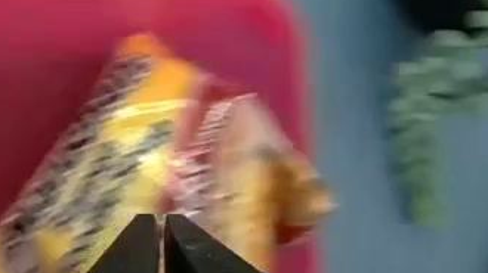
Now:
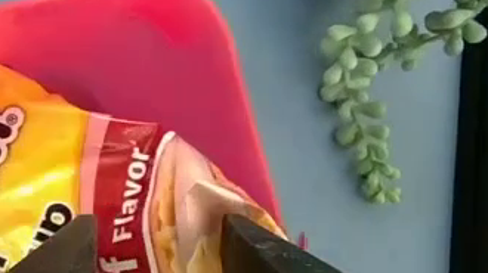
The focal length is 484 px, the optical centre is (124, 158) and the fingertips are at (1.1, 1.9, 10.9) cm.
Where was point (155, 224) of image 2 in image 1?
[222, 142]
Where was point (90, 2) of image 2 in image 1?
out of view
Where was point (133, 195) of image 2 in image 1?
[215, 126]
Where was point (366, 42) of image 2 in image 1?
[431, 81]
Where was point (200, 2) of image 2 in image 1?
[283, 8]
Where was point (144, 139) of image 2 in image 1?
[229, 93]
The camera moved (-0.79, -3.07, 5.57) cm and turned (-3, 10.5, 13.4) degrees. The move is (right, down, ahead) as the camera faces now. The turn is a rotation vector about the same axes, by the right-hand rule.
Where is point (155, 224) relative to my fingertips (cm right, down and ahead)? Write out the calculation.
Match in image 1: (222, 142)
Lens distortion: small
With the camera's turn undone = (222, 142) rotated by (3, -10.5, -13.4) degrees = (124, 106)
Disparity in y = 106 − 224 = -118 px
Pixels from centre = 106 − 158 = -52 px
Depth = (focal length × move down − pixels from centre × move ahead) / disparity = (484 × (-3.07) − (-52) × 5.57) / (-118) = (-1485.88 − (-289.64)) / (-118) = -1196.24 / (-118) = 10.1 cm
Right of the camera = (x − centre x) × depth / focal length = (155 − 124) × 10.1 / 484 = 0.6 cm
Down from the camera = (y − centre y) × depth / focal length = (224 − 158) × 10.1 / 484 = 1.4 cm
Offset = (right, down, depth) − fingertips = (0.6, 1.4, 10.1) − (1.1, 1.9, 10.9) = (-0.5, -0.5, -0.8) cm
Between the fingers? yes
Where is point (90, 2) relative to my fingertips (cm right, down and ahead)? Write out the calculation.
Match in image 1: out of view, so can't triangulate
Depth ≈ 10.3 cm
Right of the camera = (x − centre x) × depth / focal length = (90 − 124) × 10.3 / 484 = -0.7 cm
Down from the camera = (y − centre y) × depth / focal length = (2 − 158) × 10.3 / 484 = -3.3 cm
Offset = (right, down, depth) − fingertips = (-0.7, -3.3, 10.3) − (1.1, 1.9, 10.9) = (-1.8, -5.2, -0.6) cm
Between the fingers? no
